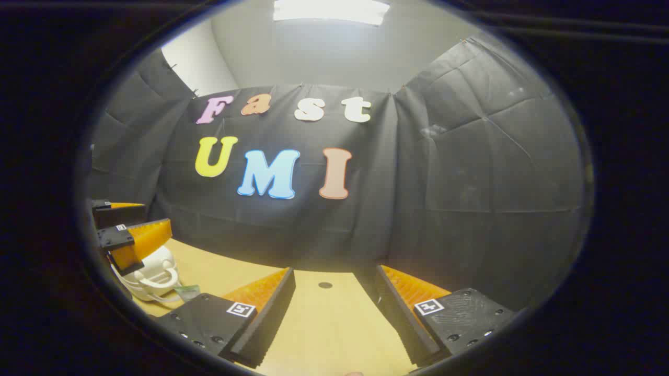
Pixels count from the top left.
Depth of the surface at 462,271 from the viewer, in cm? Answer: I'd say 41.7 cm.
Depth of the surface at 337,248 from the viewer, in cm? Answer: I'd say 81.4 cm.
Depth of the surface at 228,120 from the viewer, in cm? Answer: I'd say 91.2 cm.
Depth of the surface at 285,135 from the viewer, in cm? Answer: I'd say 91.5 cm.
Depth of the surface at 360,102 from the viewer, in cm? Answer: I'd say 101.6 cm.
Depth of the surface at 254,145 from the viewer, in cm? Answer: I'd say 89.0 cm.
